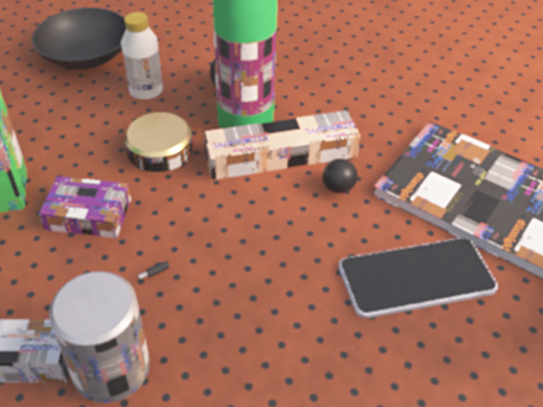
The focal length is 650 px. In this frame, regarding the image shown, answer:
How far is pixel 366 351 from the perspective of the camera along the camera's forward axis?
0.656 meters

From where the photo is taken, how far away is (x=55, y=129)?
0.870 m

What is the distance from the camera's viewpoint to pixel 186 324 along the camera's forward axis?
671 mm

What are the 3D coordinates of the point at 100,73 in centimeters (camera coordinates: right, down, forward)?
(-25.6, -19.4, 95.8)

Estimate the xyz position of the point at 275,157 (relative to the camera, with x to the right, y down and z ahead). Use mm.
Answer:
(4, -57, 809)

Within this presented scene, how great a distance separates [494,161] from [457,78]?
0.193m

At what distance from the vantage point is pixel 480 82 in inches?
37.77

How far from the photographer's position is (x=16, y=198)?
0.755m

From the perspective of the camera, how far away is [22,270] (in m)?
0.711

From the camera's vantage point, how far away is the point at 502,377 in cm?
64.2

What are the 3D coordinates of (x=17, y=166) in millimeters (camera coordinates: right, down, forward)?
(-303, -44, 765)

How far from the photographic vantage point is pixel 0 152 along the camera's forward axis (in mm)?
701

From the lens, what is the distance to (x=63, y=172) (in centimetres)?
81.5
